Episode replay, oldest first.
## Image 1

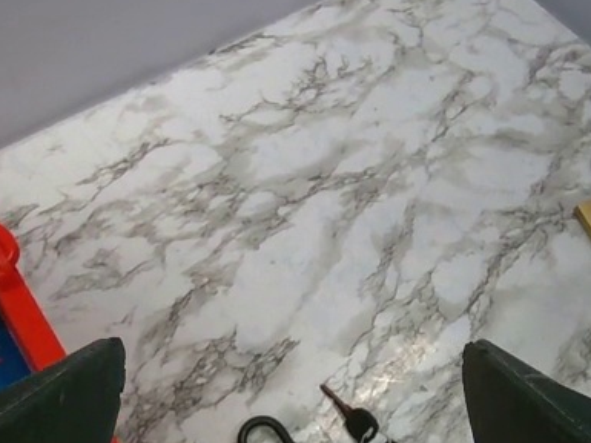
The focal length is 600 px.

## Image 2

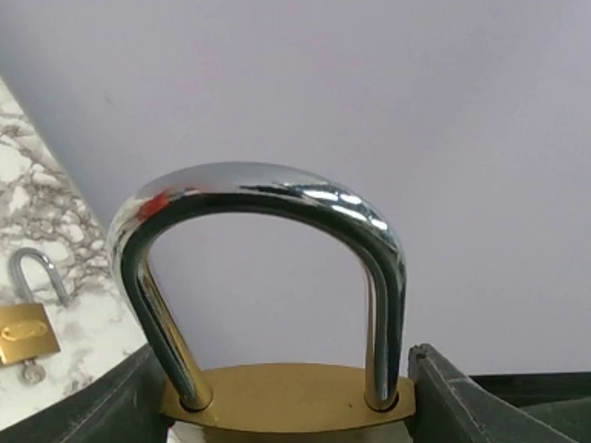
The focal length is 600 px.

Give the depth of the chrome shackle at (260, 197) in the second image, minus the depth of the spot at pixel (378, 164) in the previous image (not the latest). -0.57 meters
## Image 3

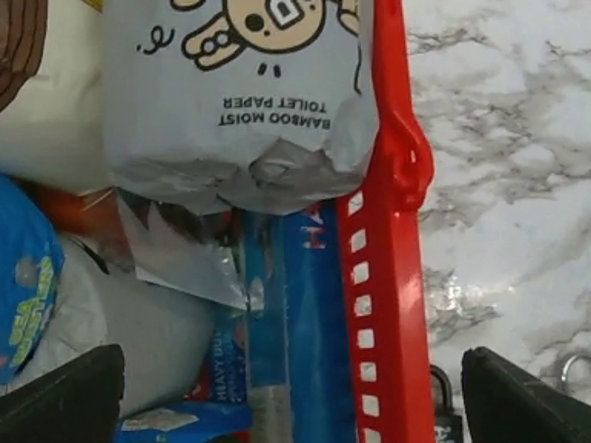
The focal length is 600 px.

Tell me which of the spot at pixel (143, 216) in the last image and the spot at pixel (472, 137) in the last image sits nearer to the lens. the spot at pixel (143, 216) in the last image
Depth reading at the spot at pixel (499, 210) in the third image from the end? roughly 0.63 meters
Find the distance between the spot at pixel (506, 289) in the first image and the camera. roughly 0.58 meters
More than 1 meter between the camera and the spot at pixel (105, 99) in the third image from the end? no
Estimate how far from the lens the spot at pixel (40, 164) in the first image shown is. roughly 0.60 meters
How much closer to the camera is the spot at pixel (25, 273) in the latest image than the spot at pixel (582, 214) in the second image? 0.36 meters
